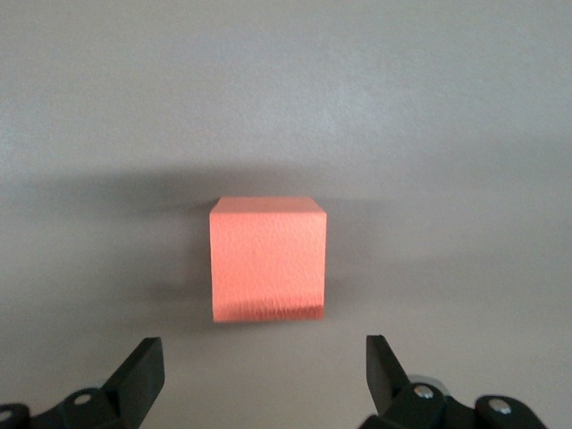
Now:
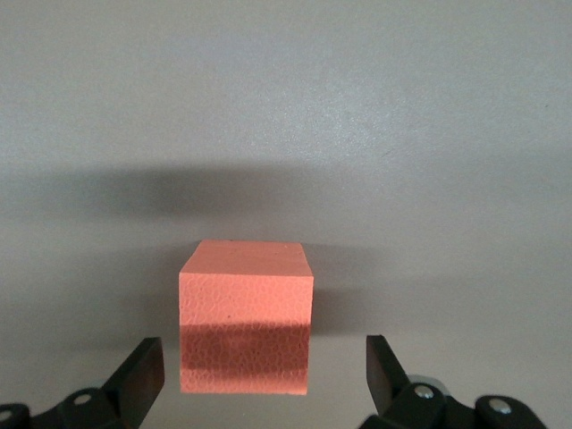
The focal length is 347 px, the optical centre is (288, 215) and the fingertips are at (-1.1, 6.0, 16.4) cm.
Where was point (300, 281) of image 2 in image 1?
[315, 217]
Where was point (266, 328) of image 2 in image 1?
[287, 260]
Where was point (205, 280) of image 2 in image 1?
[232, 219]
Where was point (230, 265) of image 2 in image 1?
[252, 209]
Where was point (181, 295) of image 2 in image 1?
[212, 234]
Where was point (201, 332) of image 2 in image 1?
[230, 266]
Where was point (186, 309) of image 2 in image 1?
[216, 246]
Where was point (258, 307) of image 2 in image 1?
[279, 242]
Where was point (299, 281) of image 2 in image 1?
[314, 218]
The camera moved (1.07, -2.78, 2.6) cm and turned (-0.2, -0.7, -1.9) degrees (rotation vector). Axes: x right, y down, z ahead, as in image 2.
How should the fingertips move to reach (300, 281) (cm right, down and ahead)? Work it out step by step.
In image 1: (315, 217)
Lens distortion: small
Corrected for the turn = (315, 217) rotated by (0.2, 0.7, 1.9) degrees = (319, 217)
Disparity in y = 217 − 281 = -64 px
Pixels from centre = 217 − 215 = 2 px
Depth = (focal length × move down − pixels from centre × move ahead) ÷ disparity = (347 × (-2.78) − 2 × 2.6) ÷ (-64) = (-964.66 − 5.2) ÷ (-64) = -969.86 ÷ (-64) = 15.2 cm
Right of the camera = (x − centre x) × depth ÷ focal length = (300 − 288) × 15.2 ÷ 347 = 0.5 cm
Down from the camera = (y − centre y) × depth ÷ focal length = (281 − 215) × 15.2 ÷ 347 = 2.9 cm
Offset = (right, down, depth) − fingertips = (0.5, 2.9, 15.2) − (-1.1, 6.0, 16.4) = (1.6, -3.1, -1.2) cm
Between the fingers? no
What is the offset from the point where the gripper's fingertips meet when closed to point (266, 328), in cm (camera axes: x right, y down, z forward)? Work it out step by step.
In image 1: (287, 260)
Lens distortion: small
Corrected for the turn = (287, 260) rotated by (0.2, 0.7, 1.9) degrees = (290, 259)
Disparity in y = 259 − 328 = -69 px
Pixels from centre = 259 − 215 = 44 px
Depth = (focal length × move down − pixels from centre × move ahead) ÷ disparity = (347 × (-2.78) − 44 × 2.6) ÷ (-69) = (-964.66 − 114.4) ÷ (-69) = -1079.06 ÷ (-69) = 15.6 cm
Right of the camera = (x − centre x) × depth ÷ focal length = (266 − 288) × 15.6 ÷ 347 = -1.0 cm
Down from the camera = (y − centre y) × depth ÷ focal length = (328 − 215) × 15.6 ÷ 347 = 5.1 cm
Offset = (right, down, depth) − fingertips = (-1.0, 5.1, 15.6) − (-1.1, 6.0, 16.4) = (0.1, -0.9, -0.8) cm
Between the fingers? yes
